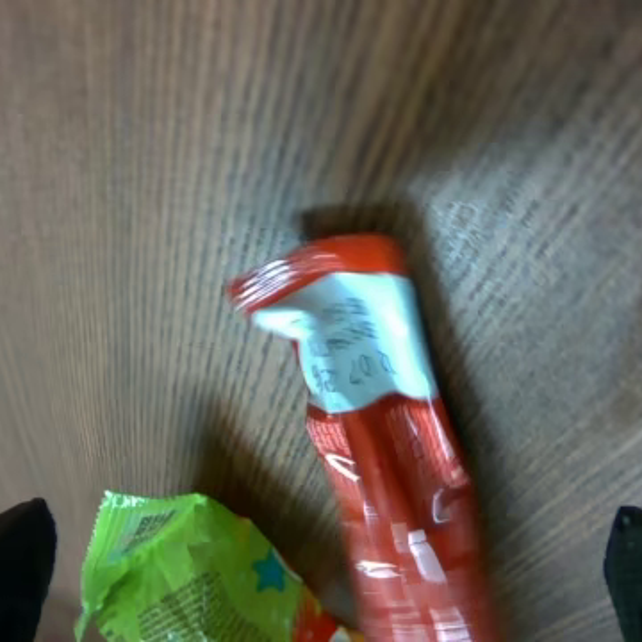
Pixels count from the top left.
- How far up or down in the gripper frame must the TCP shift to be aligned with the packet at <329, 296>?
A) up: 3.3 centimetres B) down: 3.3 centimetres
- A) up: 3.3 centimetres
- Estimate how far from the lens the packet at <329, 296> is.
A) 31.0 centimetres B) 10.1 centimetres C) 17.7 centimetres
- B) 10.1 centimetres
